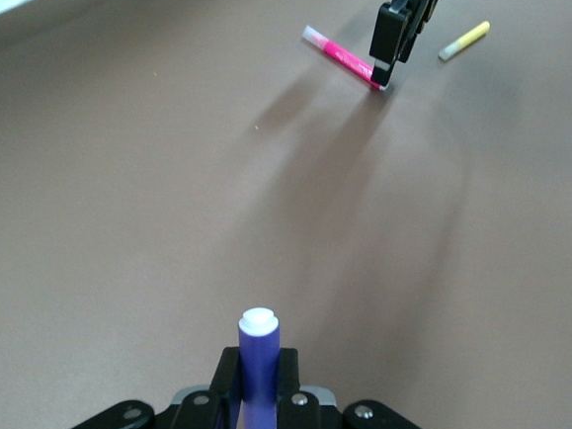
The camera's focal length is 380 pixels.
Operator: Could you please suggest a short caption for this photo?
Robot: Robot grippers at work with colourful markers on a plain surface.
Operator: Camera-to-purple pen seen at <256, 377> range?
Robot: 14.7 cm.
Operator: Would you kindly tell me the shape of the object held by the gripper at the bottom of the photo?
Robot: It is roughly cylindrical, with a narrower rounded tip at the top.
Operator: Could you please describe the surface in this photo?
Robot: It is a plain, smooth, greyish-beige surface with soft shadows across it.
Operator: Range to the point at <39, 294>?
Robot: 29.7 cm.
